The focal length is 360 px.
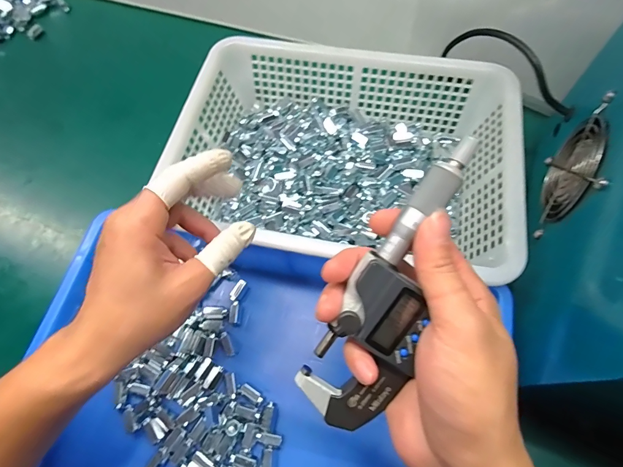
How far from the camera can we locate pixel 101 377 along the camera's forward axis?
0.683 feet

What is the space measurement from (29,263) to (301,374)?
350 mm

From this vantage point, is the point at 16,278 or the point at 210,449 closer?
the point at 210,449

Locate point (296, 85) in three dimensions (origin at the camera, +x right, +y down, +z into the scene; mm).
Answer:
(-17, -171, 416)

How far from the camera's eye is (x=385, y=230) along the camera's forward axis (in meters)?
0.191

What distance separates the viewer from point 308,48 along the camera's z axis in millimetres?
382

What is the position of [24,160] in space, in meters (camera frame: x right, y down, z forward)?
(-0.350, -0.089, 0.440)

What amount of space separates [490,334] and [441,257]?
39 mm

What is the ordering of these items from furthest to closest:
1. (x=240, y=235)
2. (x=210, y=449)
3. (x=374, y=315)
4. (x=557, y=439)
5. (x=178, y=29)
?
1. (x=178, y=29)
2. (x=557, y=439)
3. (x=210, y=449)
4. (x=240, y=235)
5. (x=374, y=315)

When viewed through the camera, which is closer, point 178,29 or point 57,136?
point 57,136

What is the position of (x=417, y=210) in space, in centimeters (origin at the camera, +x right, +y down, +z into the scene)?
(5.4, -1.2, 18.3)

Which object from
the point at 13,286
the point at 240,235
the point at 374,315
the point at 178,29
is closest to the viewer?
the point at 374,315

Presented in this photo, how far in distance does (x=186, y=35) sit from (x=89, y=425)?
0.496 meters

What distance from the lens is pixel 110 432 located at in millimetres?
306

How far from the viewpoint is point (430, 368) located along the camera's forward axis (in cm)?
15.6

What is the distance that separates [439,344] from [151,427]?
26.9 cm

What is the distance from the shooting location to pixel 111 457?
0.300 metres

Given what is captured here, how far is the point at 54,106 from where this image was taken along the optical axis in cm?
46.0

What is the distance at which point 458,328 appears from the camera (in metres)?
0.154

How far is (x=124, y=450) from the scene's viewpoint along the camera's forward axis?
11.89 inches

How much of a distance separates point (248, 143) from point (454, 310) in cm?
31.6

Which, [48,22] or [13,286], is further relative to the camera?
[48,22]

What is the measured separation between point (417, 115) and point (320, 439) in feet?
1.139
